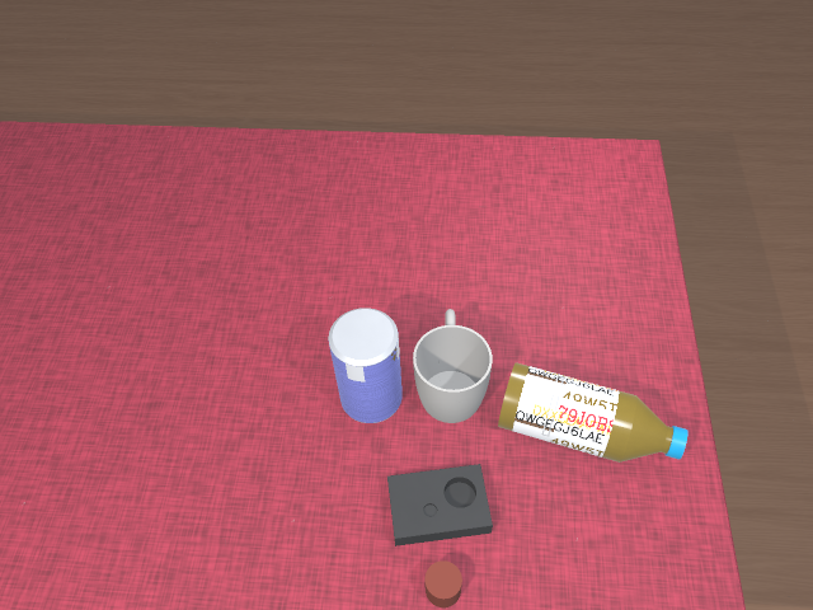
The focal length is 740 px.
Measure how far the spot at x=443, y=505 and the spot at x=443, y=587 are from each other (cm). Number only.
7.9
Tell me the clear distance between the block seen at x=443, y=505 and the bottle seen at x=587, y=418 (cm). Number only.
4.3
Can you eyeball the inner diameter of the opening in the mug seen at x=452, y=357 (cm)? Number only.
7.3
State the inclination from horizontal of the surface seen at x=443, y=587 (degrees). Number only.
0
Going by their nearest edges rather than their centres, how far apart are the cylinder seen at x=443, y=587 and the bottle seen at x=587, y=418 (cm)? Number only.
14.5
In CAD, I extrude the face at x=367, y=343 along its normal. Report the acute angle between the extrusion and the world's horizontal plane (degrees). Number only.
90
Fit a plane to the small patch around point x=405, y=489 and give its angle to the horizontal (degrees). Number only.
0
